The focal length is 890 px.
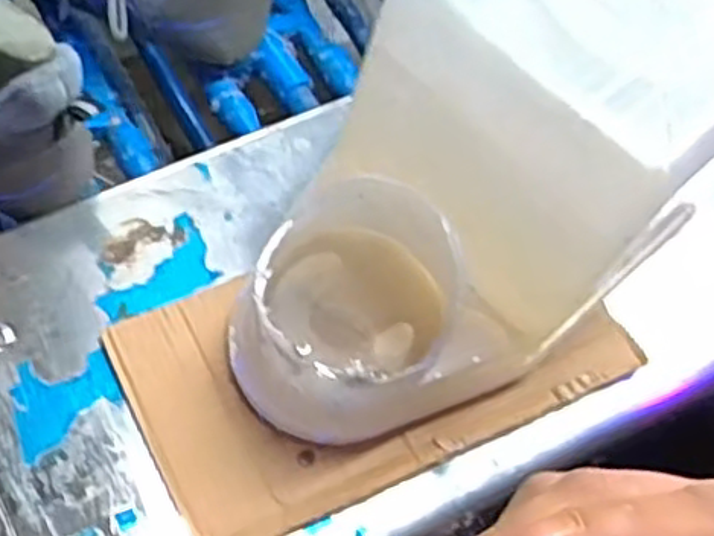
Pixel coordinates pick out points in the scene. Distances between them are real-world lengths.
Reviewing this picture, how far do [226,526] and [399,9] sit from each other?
0.228 meters

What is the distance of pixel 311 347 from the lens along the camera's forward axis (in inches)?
15.54

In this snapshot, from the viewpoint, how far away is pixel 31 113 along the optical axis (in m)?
0.409

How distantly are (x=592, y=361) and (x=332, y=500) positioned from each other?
15.2 centimetres

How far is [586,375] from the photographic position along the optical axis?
0.463m

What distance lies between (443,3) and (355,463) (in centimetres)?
20.4

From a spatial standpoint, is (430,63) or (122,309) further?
(122,309)

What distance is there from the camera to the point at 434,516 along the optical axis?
0.422 meters

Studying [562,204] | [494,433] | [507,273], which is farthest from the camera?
[494,433]

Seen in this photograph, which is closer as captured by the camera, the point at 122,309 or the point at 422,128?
the point at 422,128

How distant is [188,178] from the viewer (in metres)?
0.479

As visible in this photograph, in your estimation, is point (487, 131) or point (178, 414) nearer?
point (487, 131)

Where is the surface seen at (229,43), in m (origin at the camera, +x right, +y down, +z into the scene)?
(-0.076, -0.129, 0.526)

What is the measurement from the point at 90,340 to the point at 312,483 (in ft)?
0.420

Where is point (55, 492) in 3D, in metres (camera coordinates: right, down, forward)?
(-0.138, 0.103, 0.386)

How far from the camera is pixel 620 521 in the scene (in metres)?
0.213

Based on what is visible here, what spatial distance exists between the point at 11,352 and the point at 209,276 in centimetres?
10.6

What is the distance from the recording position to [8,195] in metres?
0.446

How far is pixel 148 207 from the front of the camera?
1.525ft

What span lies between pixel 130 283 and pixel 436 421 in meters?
0.166

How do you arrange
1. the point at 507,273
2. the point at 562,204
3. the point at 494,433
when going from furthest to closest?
the point at 494,433, the point at 507,273, the point at 562,204

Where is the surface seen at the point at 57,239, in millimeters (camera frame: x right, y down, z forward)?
(-155, -15, 447)

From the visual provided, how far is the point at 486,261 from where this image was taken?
401 mm
